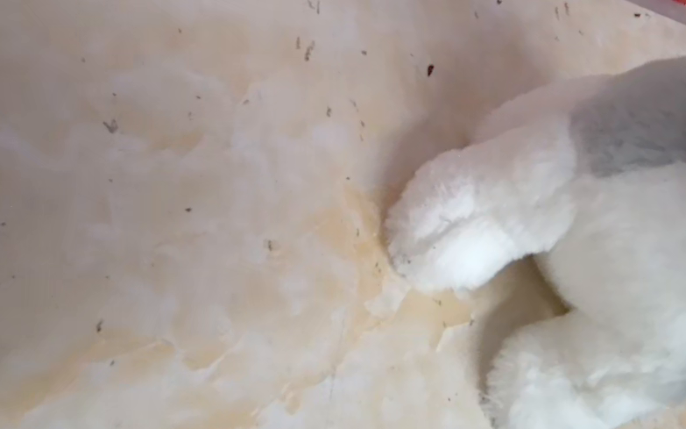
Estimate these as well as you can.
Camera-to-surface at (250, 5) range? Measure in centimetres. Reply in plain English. Roughly 24.5 centimeters from the viewpoint.
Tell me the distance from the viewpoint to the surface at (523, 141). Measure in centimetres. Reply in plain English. Looks like 22.2 centimeters.
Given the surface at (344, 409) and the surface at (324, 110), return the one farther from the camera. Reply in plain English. The more distant is the surface at (324, 110).
